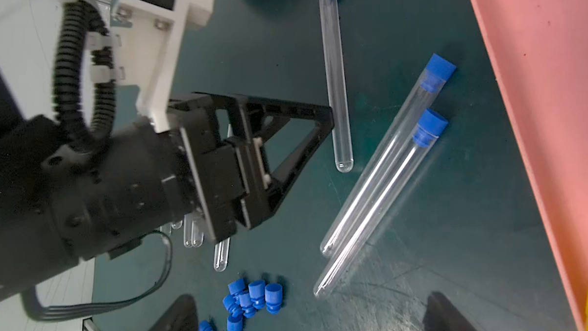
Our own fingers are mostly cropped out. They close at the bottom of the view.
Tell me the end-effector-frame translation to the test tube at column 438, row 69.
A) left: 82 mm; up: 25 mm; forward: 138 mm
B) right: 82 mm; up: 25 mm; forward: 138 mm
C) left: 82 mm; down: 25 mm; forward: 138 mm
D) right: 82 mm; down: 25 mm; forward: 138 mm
B
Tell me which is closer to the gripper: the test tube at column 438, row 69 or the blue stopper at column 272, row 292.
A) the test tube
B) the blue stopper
A
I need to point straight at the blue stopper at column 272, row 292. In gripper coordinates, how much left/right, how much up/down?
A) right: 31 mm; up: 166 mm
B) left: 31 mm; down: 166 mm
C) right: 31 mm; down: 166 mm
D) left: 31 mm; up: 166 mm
B
